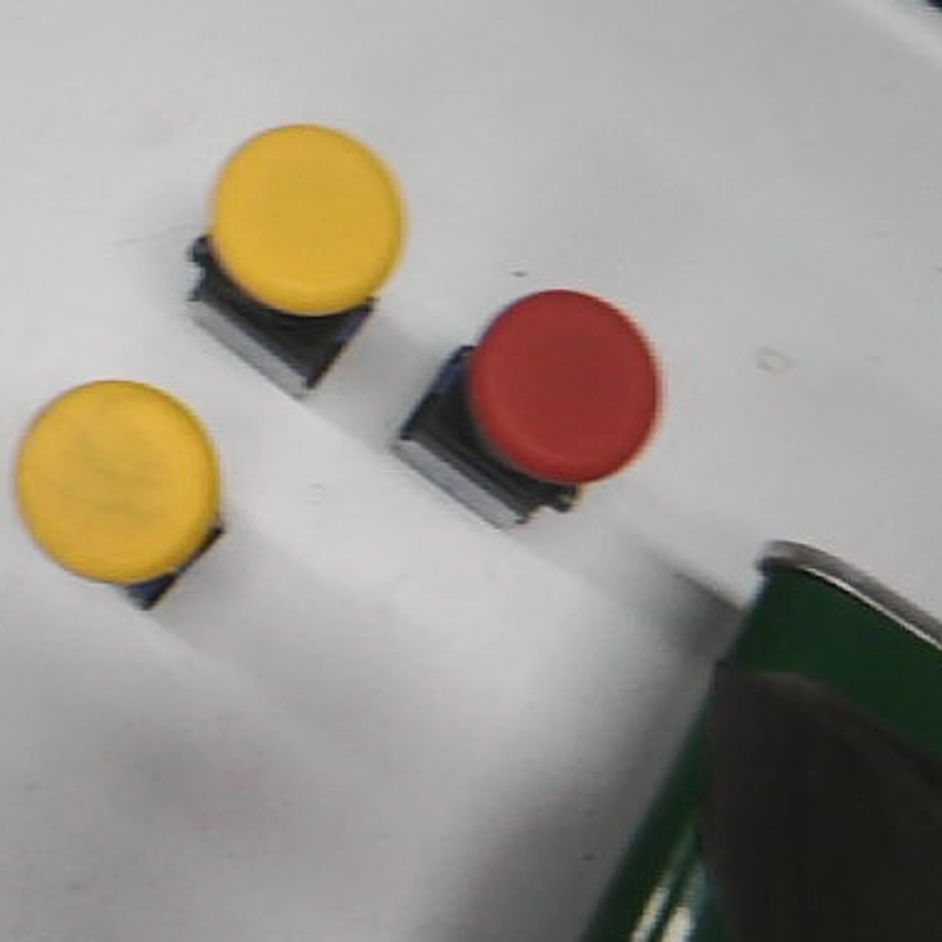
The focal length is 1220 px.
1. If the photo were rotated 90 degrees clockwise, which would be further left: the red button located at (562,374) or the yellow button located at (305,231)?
the red button
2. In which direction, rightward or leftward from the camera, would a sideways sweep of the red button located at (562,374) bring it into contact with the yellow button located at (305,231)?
leftward
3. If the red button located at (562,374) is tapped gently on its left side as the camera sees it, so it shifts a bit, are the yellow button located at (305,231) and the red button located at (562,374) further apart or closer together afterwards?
further apart
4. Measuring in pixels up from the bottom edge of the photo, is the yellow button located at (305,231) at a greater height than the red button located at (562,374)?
yes
